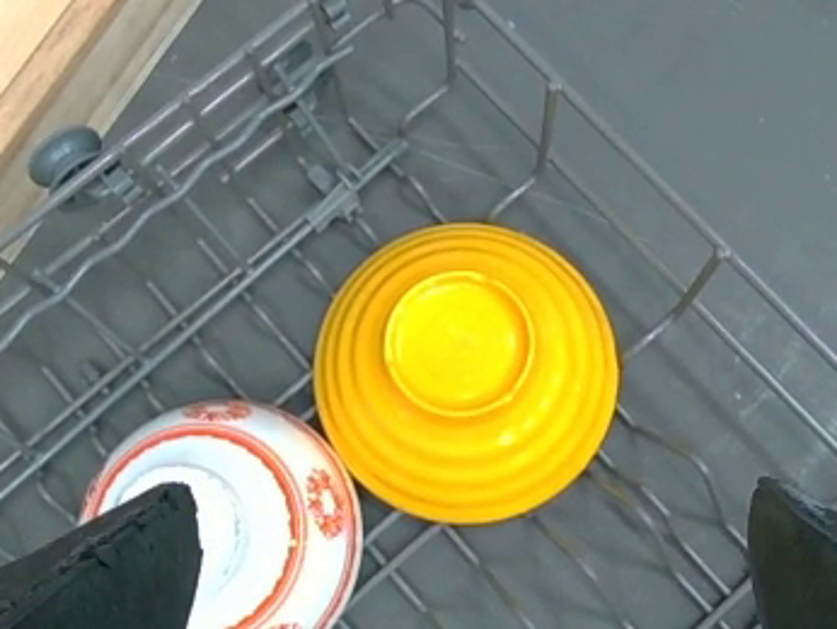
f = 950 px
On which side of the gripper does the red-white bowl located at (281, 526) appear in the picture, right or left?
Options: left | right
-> left
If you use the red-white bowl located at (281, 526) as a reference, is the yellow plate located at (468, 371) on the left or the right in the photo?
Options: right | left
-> right
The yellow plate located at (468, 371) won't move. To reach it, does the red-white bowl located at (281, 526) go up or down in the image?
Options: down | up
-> up
